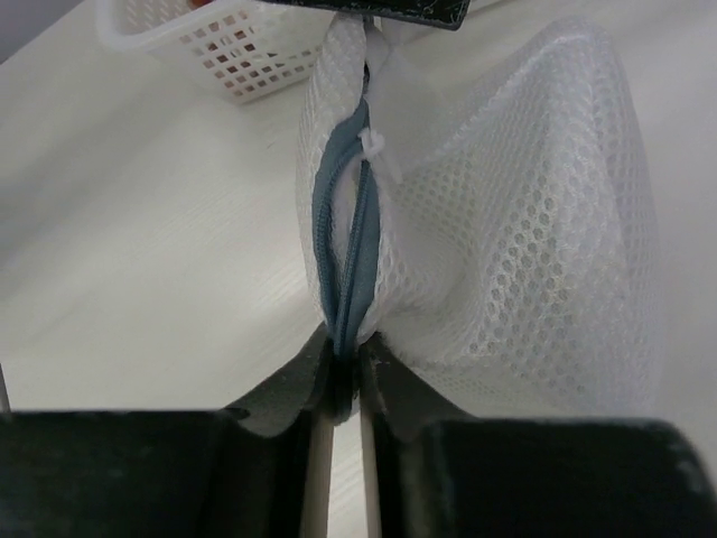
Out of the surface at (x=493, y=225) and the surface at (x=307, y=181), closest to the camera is the surface at (x=307, y=181).
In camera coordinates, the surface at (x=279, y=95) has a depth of 35.5 cm.
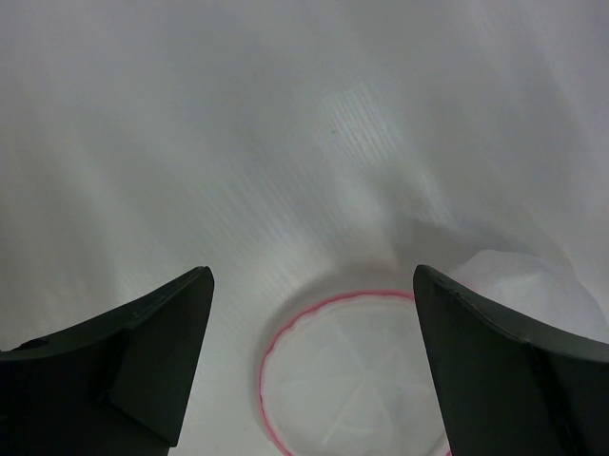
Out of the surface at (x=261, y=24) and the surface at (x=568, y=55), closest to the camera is the surface at (x=261, y=24).
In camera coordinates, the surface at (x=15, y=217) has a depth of 21.2 cm.
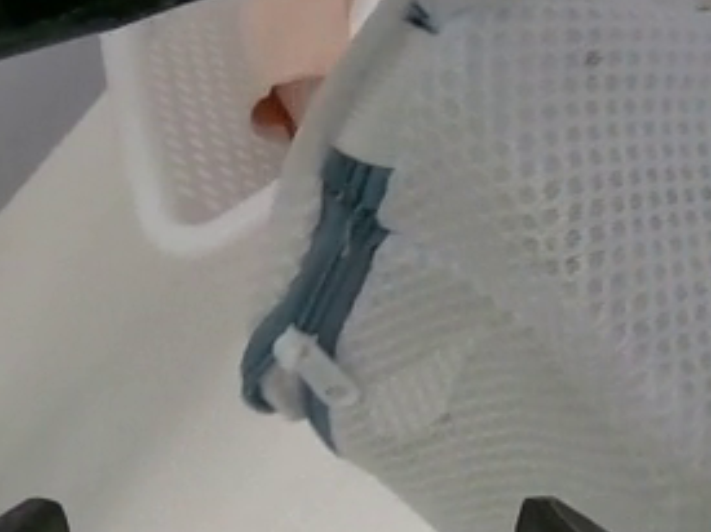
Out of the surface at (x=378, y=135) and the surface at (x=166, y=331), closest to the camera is the surface at (x=378, y=135).
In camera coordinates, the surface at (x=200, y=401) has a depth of 47.8 cm.
